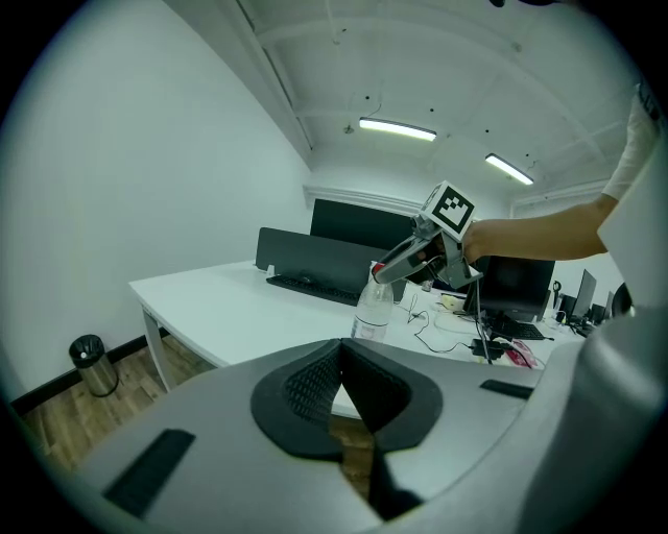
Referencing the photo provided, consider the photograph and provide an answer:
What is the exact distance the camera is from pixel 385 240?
0.854 metres

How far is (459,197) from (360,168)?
375.3cm

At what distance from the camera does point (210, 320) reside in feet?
1.109

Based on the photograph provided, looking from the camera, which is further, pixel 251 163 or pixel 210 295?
pixel 251 163

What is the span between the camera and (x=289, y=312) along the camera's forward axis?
0.498 metres

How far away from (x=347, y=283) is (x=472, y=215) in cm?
63.8

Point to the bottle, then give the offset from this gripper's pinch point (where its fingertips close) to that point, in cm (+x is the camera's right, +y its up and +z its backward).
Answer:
(372, 311), offset (5.6, -2.7, -15.7)

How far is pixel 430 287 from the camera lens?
3.748 feet

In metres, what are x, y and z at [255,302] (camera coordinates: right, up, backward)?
(-0.278, -0.129, -0.502)

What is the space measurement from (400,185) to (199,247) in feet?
12.151

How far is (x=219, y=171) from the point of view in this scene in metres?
1.166

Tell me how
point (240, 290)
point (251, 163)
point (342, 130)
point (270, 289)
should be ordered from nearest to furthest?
point (240, 290) < point (270, 289) < point (251, 163) < point (342, 130)

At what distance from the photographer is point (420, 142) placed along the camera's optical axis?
2552mm

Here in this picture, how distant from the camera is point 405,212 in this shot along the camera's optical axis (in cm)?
316.9

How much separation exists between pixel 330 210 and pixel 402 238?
43.6cm

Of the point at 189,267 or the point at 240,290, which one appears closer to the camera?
the point at 240,290

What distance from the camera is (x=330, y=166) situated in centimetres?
334.1

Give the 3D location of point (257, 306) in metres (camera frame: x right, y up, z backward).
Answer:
(-0.262, -0.136, -0.486)
